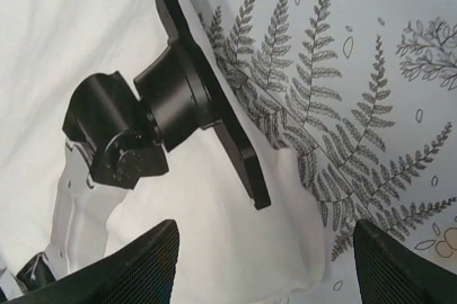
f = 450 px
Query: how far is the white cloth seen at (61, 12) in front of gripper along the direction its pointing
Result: Approx. 5.3in
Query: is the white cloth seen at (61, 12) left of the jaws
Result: Yep
